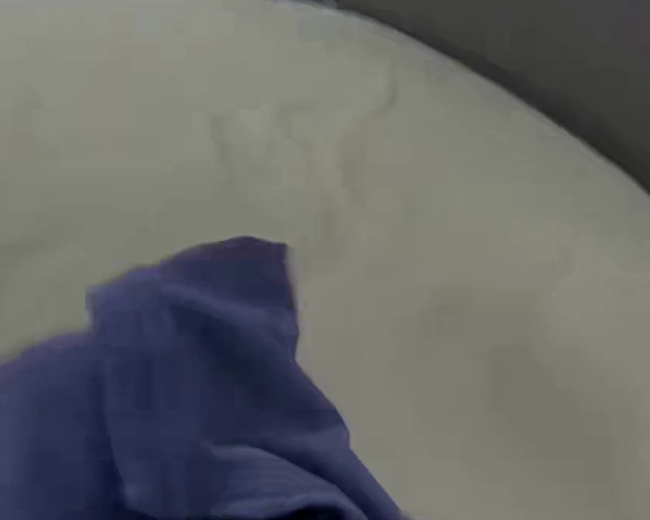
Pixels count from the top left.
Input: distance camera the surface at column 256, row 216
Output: Depth: 26.5 cm.
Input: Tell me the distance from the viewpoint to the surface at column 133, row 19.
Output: I'd estimate 61.9 cm.
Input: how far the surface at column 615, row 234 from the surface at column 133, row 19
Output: About 75.5 cm, straight-line.
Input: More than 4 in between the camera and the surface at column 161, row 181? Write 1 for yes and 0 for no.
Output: 1
